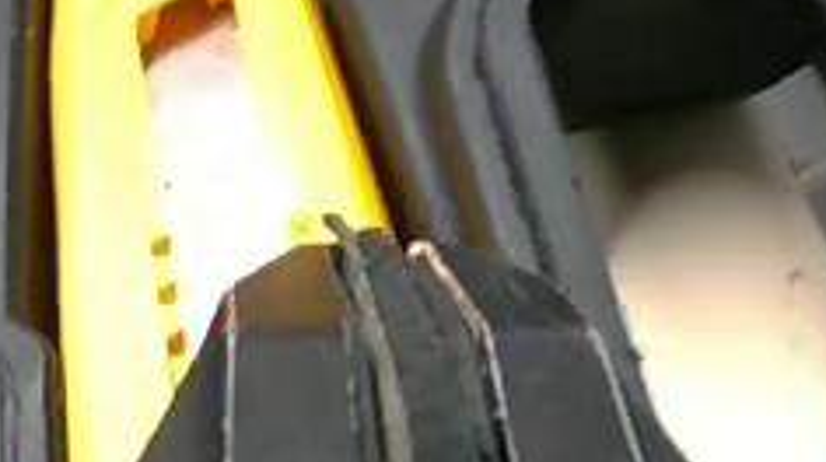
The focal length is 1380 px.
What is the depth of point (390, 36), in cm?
12.2
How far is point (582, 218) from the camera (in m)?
0.10
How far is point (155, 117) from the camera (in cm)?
12.3
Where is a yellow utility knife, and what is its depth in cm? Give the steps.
Location: (222, 113)
Edge pixels: (56, 215), (381, 203)
Apparent size = sqrt((381 - 56)**2 + (215 - 203)**2) = 325 px
Physical size ~ 2.8 cm
Distance from the camera = focal length * physical size / apparent size = 1380 * 2.8 / 325 = 11.9 cm
